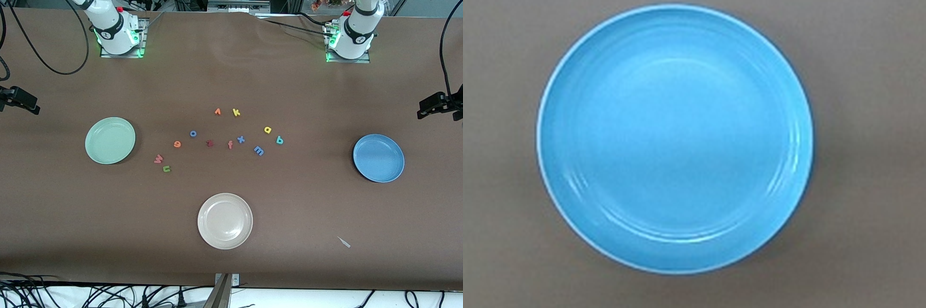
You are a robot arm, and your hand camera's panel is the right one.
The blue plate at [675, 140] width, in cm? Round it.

It's about 20 centimeters across.

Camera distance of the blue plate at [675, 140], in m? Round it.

About 0.54 meters from the camera.

